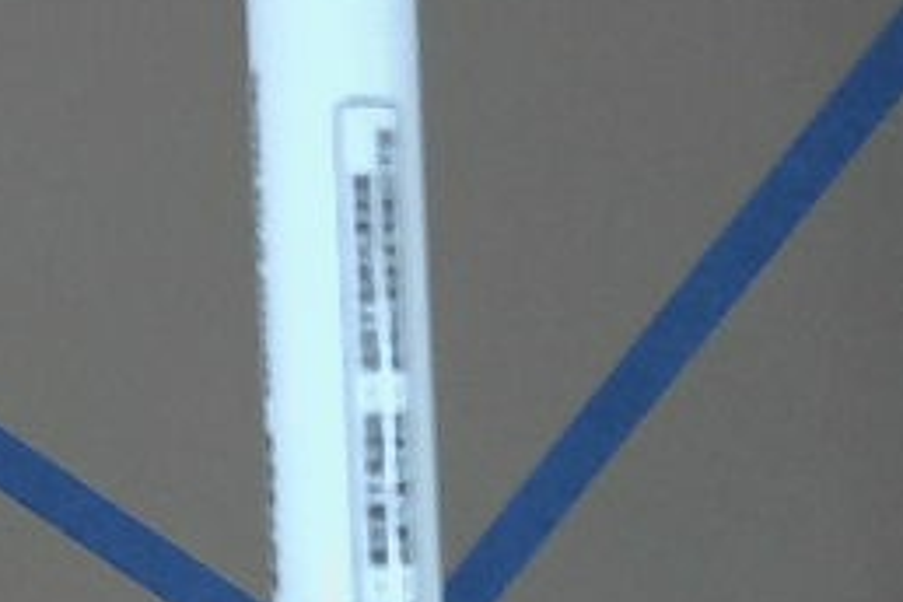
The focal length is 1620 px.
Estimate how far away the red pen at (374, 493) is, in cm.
13.8
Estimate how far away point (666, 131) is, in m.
0.28
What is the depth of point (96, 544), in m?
0.30
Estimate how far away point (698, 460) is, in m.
0.30
